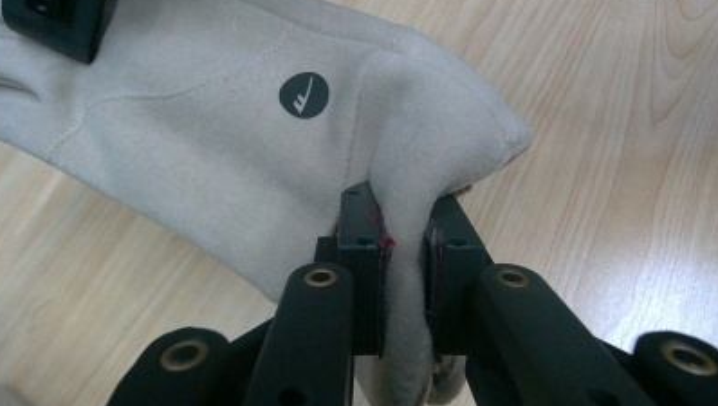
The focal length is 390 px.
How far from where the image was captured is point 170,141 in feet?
0.383

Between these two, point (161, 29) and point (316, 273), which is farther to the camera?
point (161, 29)

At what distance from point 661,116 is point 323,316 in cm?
22.6

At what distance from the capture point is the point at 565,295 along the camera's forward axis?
0.179 metres

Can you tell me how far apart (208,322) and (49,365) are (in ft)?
0.338

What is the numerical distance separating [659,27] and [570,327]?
0.825 feet

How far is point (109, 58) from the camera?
4.83 inches

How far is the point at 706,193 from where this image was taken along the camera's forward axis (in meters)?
0.183

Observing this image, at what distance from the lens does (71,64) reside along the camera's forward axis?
12.2 cm

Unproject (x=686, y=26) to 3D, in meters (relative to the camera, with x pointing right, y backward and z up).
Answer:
(0.186, -0.222, 0.100)

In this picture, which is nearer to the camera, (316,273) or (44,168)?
(316,273)

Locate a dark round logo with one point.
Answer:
(303, 96)

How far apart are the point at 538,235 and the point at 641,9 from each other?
15.9 cm

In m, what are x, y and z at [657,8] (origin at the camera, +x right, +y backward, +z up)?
(0.177, -0.232, 0.116)

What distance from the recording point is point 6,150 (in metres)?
0.320

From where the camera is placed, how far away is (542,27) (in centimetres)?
24.5

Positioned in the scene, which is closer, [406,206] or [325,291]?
[325,291]

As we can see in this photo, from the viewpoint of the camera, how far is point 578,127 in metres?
0.212
